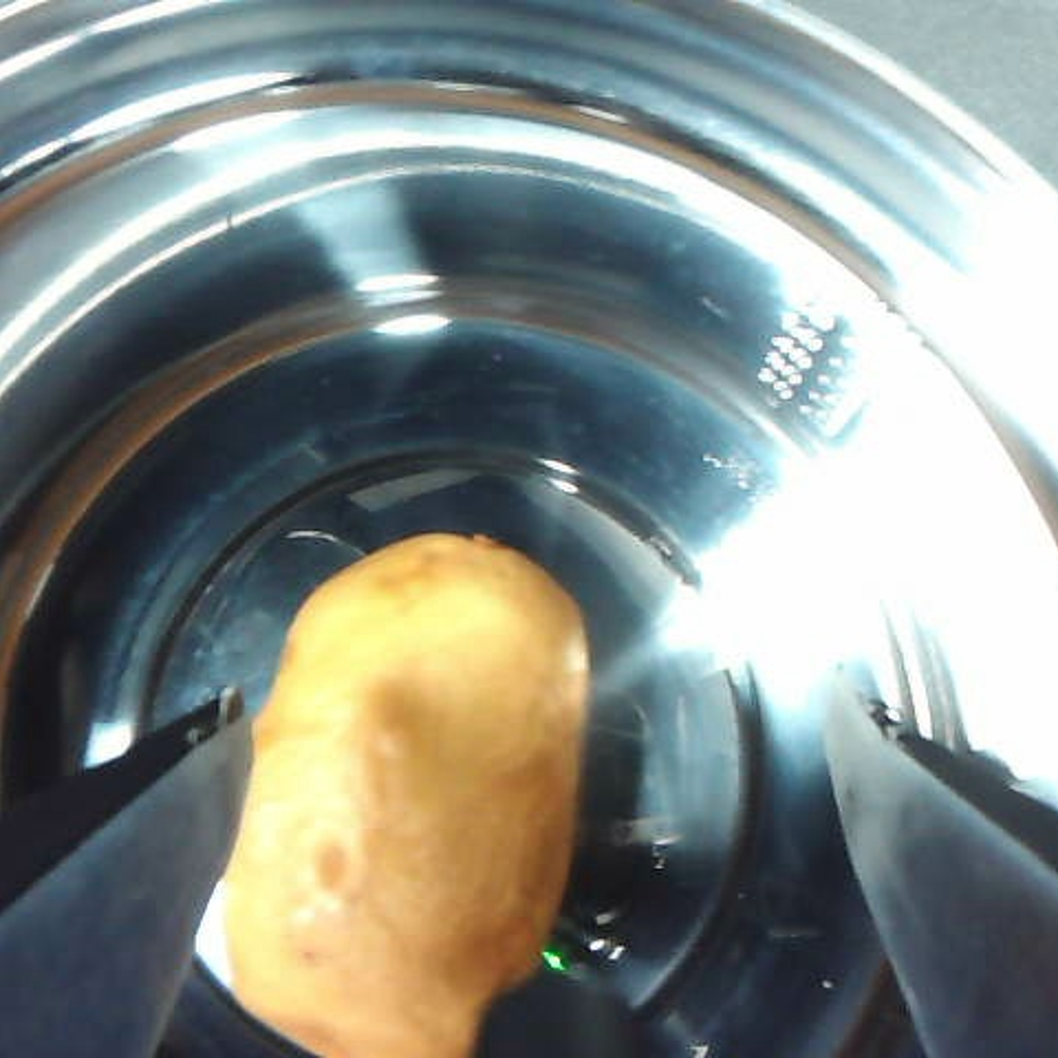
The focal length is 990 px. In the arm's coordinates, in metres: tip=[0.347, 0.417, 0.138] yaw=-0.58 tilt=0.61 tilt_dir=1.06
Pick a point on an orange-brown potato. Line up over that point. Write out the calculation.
Orange-brown potato: pixel (406, 796)
Spot straight below the gripper: (547, 722)
Offset right in the picture ≈ -0.019 m
Offset up in the picture ≈ -0.010 m
Picture right, in the arm's axes = (cos(yaw), sin(yaw)) = (cos(-0.58), sin(-0.58)) = (0.836, -0.548)
Picture up, in the arm's axes = (-sin(yaw), cos(yaw)) = (0.548, 0.836)
Move = offset right · picture right + offset up · picture up = -0.019 · (0.836, -0.548) + (-0.010) · (0.548, 0.836) = (-0.021, 0.002) m
Target = tip + move = (0.347, 0.417) + (-0.021, 0.002) = (0.326, 0.419) m
Length of the move = √((-0.021)² + 0.002²) = 0.021 m
Lined up to begin with (within 0.02 m)? 0.021 ≥ 0.02, so no
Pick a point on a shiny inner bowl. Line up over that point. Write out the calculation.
Shiny inner bowl: pixel (486, 265)
Spot straight below the gripper: (547, 722)
Offset right in the picture ≈ -0.013 m
Offset up in the picture ≈ 0.087 m
Picture right, in the arm's axes = (cos(yaw), sin(yaw)) = (cos(-0.58), sin(-0.58)) = (0.836, -0.548)
Picture up, in the arm's axes = (-sin(yaw), cos(yaw)) = (0.548, 0.836)
Move = offset right · picture right + offset up · picture up = -0.013 · (0.836, -0.548) + 0.087 · (0.548, 0.836) = (0.037, 0.080) m
Target = tip + move = (0.347, 0.417) + (0.037, 0.080) = (0.384, 0.497) m
Length of the move = √(0.037² + 0.080²) = 0.088 m
Lined up to begin with (within 0.02 m)? 0.088 ≥ 0.02, so no
